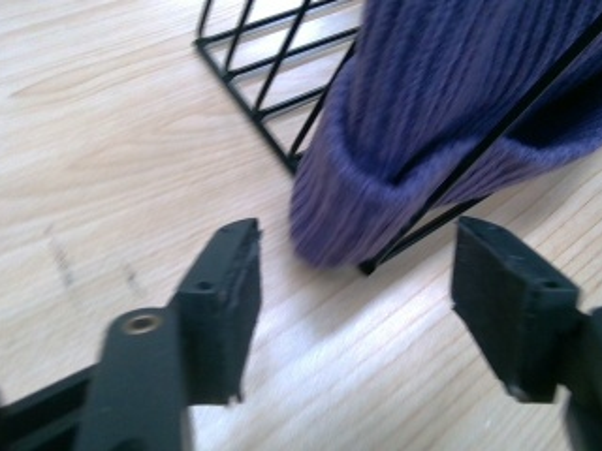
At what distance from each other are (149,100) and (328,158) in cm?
12.5

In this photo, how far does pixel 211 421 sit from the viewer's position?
14.3 cm

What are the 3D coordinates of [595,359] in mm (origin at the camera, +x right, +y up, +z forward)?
(46, -21, 62)

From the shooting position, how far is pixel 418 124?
0.388 feet

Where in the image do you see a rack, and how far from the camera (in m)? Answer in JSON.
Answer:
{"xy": [275, 93], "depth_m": 0.217}

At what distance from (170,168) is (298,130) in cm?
6.5

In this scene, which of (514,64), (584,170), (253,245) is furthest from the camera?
(584,170)

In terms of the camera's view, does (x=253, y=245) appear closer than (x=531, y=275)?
No

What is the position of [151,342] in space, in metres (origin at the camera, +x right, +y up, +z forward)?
(-0.023, -0.018, 0.064)

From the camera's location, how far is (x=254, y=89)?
216 millimetres

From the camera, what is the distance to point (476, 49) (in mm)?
108

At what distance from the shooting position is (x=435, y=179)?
0.421ft

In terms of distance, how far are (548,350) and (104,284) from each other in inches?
5.97

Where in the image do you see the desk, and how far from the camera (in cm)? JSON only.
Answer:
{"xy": [59, 141], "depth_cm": 19.2}

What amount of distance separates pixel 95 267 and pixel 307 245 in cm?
8.6

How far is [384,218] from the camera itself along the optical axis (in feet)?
0.425

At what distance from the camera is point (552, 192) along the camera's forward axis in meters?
0.200

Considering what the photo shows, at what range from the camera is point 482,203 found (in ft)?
0.635

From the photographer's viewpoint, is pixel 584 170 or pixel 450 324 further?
pixel 584 170
